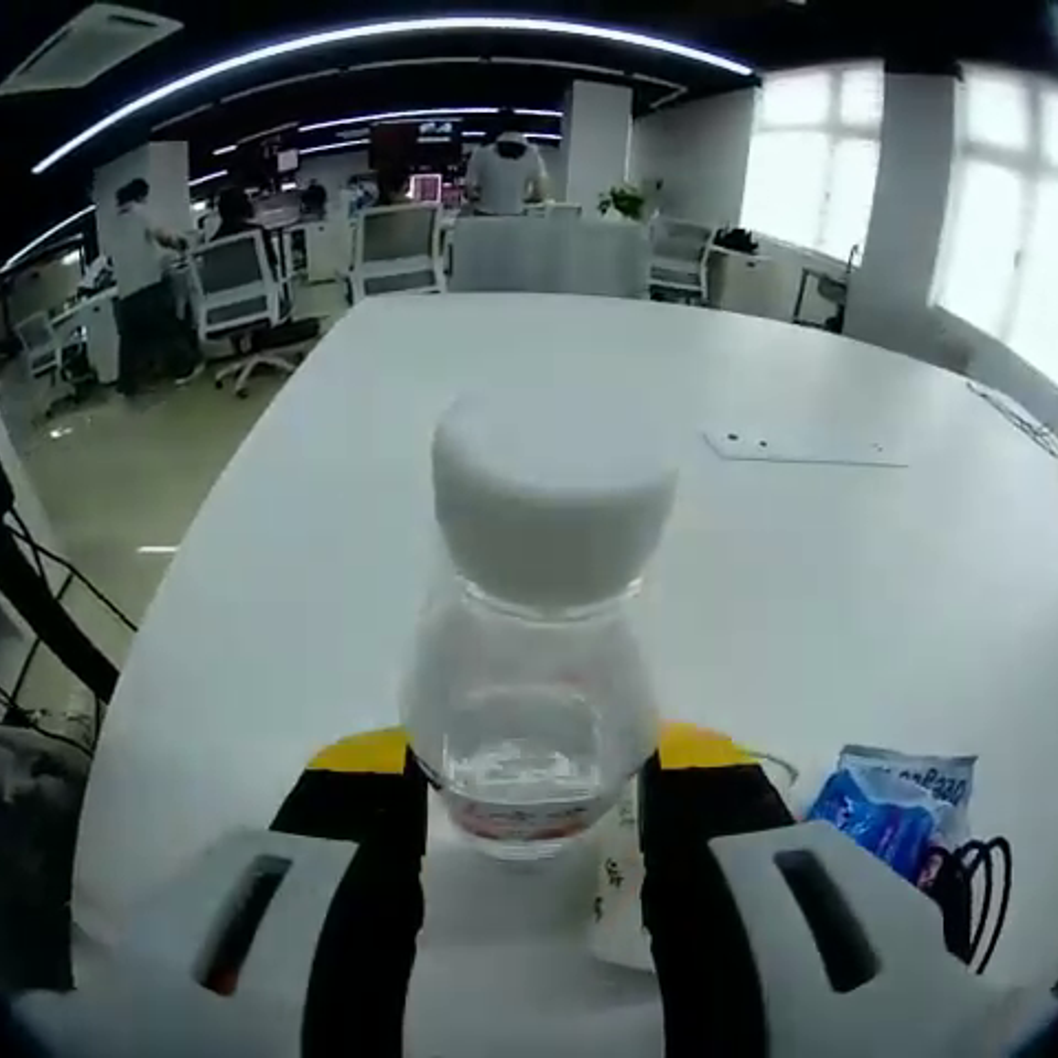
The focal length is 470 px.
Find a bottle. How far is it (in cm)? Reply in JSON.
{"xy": [527, 693], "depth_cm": 7.2}
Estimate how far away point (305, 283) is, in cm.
406.7
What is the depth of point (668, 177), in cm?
428.7
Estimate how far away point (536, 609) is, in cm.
6.2
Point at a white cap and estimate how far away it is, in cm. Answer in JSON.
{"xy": [552, 483], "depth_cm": 4.9}
